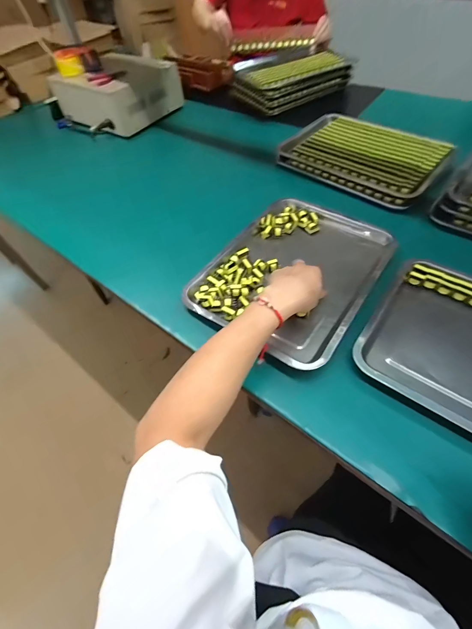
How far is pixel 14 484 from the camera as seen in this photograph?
4.688 ft

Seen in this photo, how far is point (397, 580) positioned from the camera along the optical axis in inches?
15.49

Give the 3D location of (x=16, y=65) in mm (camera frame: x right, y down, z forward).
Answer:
(-864, -983, 1111)

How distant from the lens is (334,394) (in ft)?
1.345

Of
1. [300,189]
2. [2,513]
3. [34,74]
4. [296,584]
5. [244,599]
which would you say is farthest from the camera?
[2,513]

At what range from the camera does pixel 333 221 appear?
2.056ft

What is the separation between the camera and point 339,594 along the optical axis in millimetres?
326

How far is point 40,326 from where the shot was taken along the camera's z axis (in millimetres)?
1501

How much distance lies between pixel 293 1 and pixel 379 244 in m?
1.262

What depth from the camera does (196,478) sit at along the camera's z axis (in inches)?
9.76

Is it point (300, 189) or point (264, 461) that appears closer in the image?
point (300, 189)

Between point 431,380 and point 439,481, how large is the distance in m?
0.137

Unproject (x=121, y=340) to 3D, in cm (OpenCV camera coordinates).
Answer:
(-55.9, 12.7, 137.8)

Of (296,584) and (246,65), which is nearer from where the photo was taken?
(296,584)

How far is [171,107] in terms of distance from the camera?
103.6 cm

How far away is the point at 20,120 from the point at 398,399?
64.59 inches

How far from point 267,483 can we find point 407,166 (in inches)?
41.68

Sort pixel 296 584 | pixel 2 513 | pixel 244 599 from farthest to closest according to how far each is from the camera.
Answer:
1. pixel 2 513
2. pixel 296 584
3. pixel 244 599

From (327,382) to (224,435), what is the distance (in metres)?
0.736

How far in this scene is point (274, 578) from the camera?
409 mm

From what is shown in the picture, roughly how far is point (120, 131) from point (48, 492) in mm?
1750

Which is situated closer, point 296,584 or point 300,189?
point 296,584

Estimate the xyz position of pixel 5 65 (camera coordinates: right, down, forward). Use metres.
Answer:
(-0.881, -0.955, 1.078)
